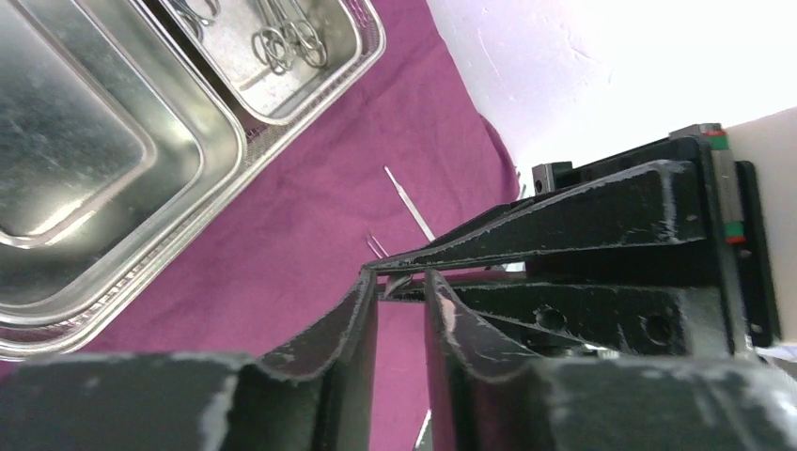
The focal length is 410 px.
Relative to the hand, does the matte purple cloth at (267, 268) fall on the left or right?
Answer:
left
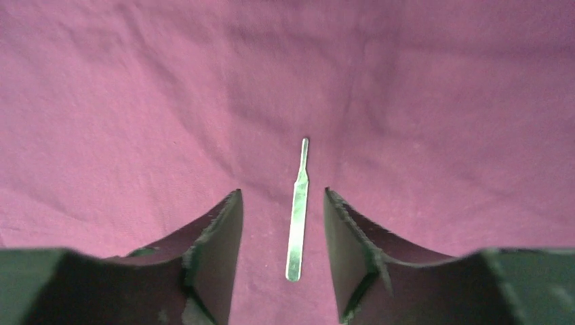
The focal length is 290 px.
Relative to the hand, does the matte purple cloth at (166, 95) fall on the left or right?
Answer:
left
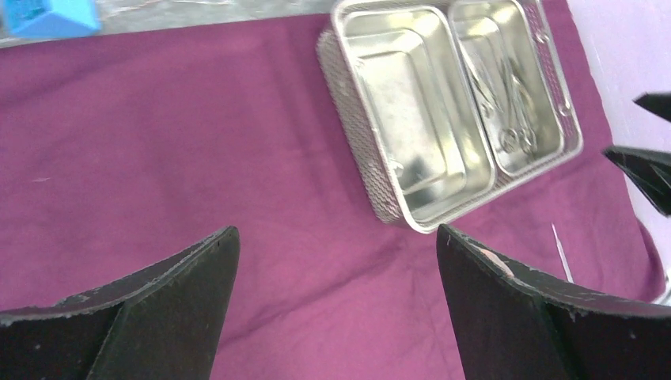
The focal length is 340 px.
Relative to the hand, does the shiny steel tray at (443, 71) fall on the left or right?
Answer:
right
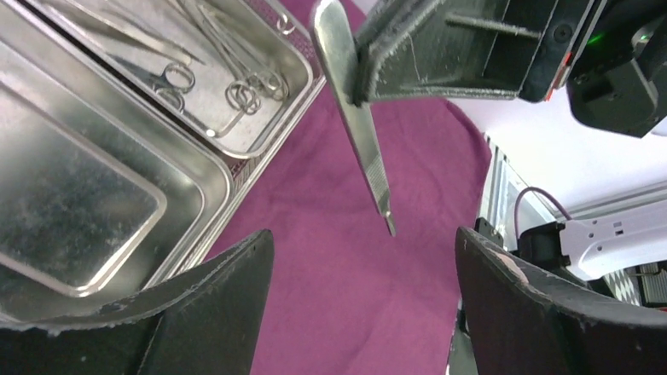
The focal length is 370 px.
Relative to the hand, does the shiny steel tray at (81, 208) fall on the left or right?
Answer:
left
